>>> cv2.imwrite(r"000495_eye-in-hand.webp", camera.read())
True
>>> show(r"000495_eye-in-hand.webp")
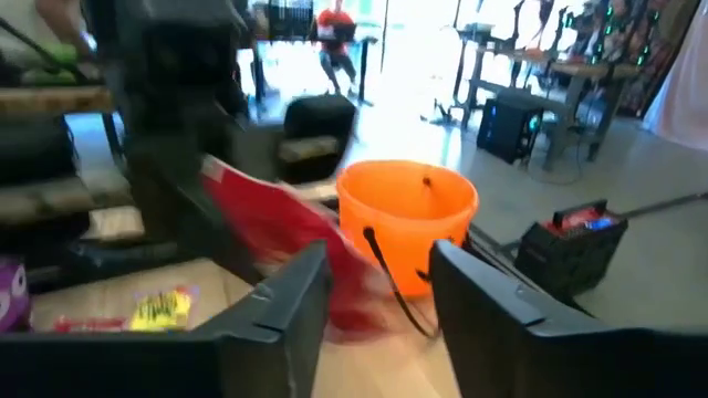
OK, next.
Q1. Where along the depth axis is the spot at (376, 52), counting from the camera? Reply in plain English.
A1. It's about 4.55 metres away.

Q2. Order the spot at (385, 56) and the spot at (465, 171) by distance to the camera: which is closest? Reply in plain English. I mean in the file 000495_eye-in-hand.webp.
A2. It's the spot at (465, 171).

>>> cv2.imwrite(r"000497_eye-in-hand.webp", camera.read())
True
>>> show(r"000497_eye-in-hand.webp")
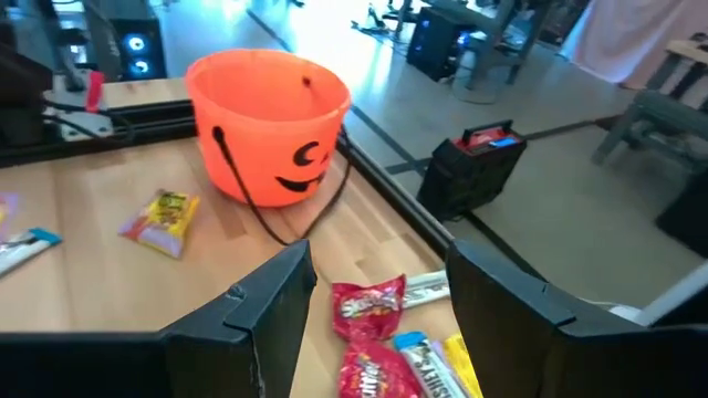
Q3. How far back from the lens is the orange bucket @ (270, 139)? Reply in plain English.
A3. About 0.34 metres.

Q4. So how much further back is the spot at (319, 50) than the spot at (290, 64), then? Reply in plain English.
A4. Something like 2.71 metres.

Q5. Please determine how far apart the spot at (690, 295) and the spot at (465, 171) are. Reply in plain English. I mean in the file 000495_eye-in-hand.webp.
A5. I get 1.54 metres.

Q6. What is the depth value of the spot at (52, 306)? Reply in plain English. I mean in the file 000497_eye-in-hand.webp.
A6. It's about 0.30 metres away.

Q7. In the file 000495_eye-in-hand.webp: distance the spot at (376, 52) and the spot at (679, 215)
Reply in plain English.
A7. About 3.47 metres.

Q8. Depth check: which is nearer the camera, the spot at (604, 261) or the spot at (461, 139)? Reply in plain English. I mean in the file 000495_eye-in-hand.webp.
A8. That would be the spot at (604, 261).

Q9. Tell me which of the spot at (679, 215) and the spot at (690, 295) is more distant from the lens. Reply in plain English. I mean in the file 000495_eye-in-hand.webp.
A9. It's the spot at (679, 215).

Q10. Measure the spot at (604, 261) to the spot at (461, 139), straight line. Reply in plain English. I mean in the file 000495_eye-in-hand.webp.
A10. About 2.14 metres apart.

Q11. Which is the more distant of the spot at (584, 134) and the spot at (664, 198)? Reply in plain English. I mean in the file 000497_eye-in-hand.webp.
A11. My answer is the spot at (584, 134).

